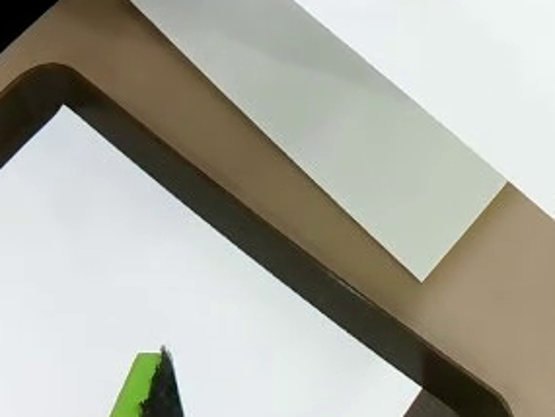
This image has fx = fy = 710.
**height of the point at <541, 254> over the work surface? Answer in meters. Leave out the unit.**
0.000

